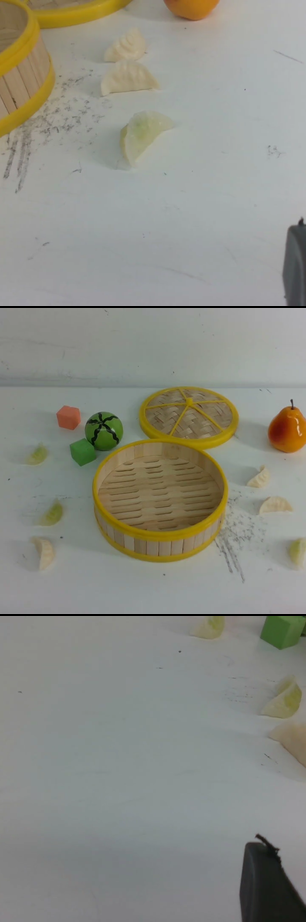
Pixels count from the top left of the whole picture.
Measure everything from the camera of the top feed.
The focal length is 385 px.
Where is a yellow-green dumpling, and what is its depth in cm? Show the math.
Location: (140, 132)
Opposite edges: (122, 152), (160, 113)
Size in pixels = √((160 - 122)² + (152 - 113)²) = 54 px
Physical size ≈ 4.7 cm
Depth = focal length × physical size / size in pixels = 385 × 4.7 / 54 = 33.5 cm
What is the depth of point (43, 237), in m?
0.269
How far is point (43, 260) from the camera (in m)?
0.255
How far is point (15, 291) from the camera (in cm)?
24.1
